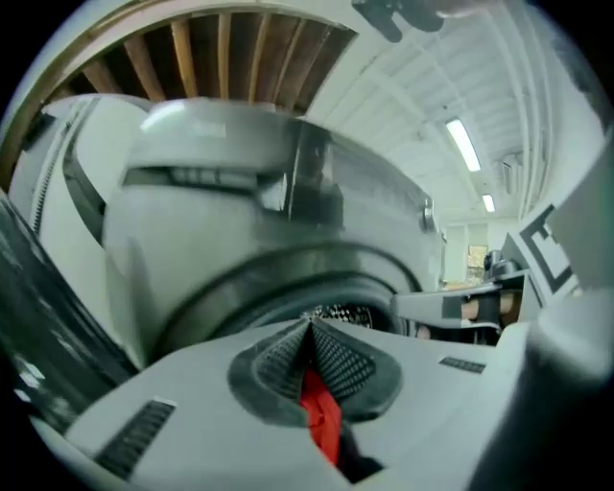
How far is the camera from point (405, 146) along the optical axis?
1808 millimetres

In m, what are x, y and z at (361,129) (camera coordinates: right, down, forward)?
(0.793, -1.774, 1.758)

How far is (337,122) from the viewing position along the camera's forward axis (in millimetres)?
1701

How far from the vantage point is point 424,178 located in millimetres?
2467

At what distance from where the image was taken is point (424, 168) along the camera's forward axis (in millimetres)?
2157

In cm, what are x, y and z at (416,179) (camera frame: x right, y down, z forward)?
(239.6, -150.3, 259.8)

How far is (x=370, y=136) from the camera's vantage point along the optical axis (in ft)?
6.05

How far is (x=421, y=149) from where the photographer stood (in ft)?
5.68

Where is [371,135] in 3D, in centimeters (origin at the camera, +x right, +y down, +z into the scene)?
(98.3, -174.4, 182.0)

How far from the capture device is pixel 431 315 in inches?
3.74

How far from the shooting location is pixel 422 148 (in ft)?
5.60

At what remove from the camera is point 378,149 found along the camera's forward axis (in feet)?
6.81
